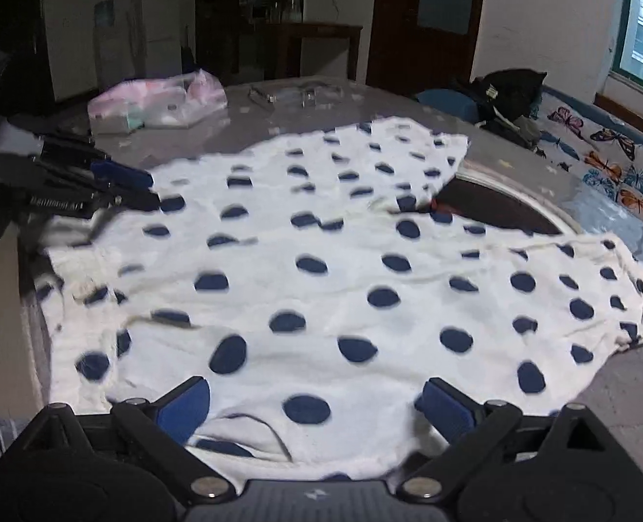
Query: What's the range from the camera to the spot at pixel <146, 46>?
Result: 352.2 centimeters
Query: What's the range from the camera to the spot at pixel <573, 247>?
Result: 28.6 centimeters
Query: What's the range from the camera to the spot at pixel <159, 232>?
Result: 24.3 centimeters
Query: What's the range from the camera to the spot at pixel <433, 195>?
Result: 34.5 centimeters
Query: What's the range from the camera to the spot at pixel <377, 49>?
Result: 248.0 centimeters
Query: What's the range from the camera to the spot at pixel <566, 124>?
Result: 143.7 centimeters
